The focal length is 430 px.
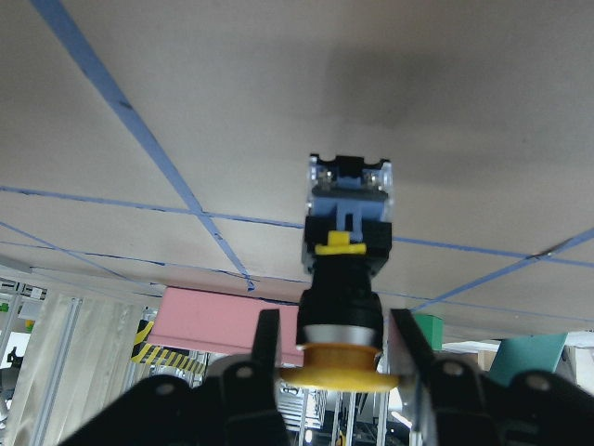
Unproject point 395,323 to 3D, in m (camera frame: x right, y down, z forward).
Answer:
(0.029, 0.033, 0.139)

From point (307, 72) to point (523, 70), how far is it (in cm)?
6.5

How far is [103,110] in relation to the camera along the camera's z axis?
0.183 metres

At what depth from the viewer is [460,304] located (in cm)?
53.2

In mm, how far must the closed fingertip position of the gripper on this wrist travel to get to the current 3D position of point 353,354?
29

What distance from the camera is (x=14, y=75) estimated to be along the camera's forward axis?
6.54 inches

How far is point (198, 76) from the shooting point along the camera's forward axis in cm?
15.1

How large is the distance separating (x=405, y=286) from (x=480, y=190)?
277 mm

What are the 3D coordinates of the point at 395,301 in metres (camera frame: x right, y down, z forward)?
(0.123, 0.108, 0.586)

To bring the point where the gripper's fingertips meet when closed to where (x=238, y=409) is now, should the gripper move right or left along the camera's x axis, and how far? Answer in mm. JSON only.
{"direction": "left", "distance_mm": 25}

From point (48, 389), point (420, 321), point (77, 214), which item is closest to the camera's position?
point (77, 214)

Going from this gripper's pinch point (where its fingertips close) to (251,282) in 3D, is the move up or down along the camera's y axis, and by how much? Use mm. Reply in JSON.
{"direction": "down", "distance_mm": 42}

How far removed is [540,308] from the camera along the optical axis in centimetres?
49.1

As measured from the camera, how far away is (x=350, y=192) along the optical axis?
0.477 ft

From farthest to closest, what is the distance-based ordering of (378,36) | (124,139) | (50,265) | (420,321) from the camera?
(50,265), (420,321), (124,139), (378,36)

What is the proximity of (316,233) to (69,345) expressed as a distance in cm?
158.5

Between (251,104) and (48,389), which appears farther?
(48,389)

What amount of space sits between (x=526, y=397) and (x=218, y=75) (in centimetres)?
13.1

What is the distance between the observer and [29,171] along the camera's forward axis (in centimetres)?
27.1

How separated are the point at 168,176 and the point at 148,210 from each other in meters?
0.083

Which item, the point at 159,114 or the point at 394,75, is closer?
the point at 394,75

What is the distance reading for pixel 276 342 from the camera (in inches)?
5.01

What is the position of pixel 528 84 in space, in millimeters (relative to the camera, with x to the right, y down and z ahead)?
(68, -42, 132)

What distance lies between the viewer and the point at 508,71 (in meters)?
0.127

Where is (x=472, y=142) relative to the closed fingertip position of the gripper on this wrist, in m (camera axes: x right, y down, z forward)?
(0.054, -0.069, 0.009)

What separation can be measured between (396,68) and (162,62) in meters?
0.078

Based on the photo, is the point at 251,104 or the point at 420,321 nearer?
the point at 251,104
